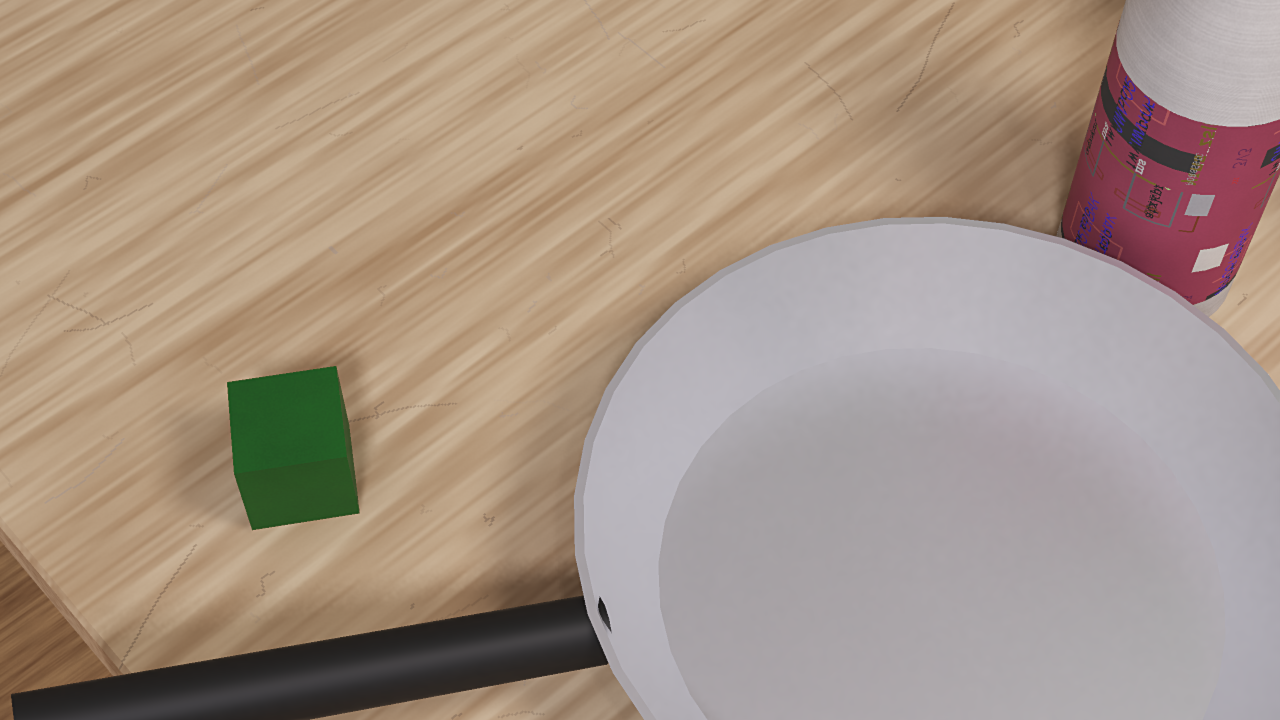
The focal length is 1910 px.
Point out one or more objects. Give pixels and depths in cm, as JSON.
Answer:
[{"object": "cube", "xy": [292, 448], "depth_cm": 62.0}]

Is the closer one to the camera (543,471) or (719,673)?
(719,673)

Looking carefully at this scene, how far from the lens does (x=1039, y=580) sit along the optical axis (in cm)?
63.0

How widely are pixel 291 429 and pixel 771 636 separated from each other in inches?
6.69

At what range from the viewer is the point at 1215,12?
1.901 ft

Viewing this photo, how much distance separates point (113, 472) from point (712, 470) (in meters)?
0.21

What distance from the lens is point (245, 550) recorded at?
0.64 metres

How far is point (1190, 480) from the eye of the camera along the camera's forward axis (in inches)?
25.52

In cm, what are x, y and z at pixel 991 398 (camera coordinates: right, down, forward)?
(12.3, 1.4, 67.1)

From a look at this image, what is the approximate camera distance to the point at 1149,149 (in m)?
0.62

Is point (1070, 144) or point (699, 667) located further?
point (1070, 144)

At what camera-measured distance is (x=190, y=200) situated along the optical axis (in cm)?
72.6

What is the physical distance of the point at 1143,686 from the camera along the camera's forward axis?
1.996 ft

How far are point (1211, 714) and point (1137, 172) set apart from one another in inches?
6.97

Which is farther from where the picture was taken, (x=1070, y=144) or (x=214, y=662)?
(x=1070, y=144)

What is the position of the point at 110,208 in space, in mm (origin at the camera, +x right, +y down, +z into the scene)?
(-200, -57, 723)

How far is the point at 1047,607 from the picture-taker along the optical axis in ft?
2.05

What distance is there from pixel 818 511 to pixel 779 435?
0.03 m
